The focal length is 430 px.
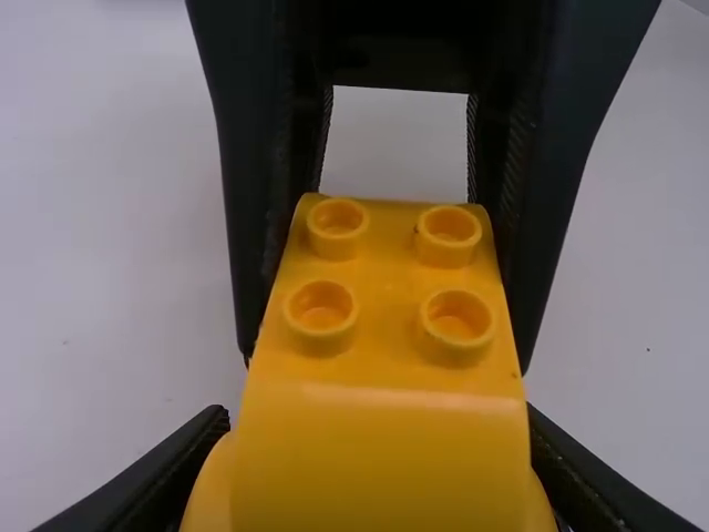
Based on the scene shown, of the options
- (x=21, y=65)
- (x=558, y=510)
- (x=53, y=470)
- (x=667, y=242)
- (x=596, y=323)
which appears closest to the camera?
(x=558, y=510)

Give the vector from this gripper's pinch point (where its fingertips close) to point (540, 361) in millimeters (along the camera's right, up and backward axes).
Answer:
(50, 8, -28)

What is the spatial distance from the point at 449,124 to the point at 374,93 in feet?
0.16

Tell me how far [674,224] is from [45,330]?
22.1 cm

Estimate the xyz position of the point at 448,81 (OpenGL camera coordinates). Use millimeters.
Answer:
(22, 49, -112)

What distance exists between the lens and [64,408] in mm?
107

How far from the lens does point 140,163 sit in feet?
0.59

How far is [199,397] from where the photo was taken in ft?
0.36

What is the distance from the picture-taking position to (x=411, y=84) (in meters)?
0.12

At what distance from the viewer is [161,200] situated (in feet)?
0.54

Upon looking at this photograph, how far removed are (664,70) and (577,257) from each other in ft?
0.70

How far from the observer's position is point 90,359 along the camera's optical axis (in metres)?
0.12

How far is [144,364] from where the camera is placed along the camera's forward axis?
11.7cm

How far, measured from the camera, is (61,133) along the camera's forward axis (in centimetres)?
19.5

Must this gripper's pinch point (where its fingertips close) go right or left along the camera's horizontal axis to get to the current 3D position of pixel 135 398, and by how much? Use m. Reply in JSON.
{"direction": "left", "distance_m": 0.059}

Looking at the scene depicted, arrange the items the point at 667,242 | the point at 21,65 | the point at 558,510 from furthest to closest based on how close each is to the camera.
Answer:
the point at 21,65
the point at 667,242
the point at 558,510

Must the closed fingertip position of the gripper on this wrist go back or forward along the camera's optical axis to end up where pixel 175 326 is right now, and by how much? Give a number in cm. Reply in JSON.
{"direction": "forward", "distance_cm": 3.1}

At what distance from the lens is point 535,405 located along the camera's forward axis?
113 millimetres

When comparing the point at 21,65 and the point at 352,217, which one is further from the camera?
the point at 21,65

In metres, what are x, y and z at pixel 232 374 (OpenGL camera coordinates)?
(-0.035, -0.028, -0.116)

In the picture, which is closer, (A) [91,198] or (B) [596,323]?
(B) [596,323]

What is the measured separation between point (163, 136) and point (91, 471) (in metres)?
0.15

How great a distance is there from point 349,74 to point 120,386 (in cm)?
10.1

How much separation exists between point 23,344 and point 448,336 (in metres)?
0.12

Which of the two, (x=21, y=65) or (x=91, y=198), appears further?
(x=21, y=65)

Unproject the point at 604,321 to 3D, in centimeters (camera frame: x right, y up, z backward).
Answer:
(7.5, -1.6, -13.4)

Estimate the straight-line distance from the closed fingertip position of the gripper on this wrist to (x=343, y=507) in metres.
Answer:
0.05
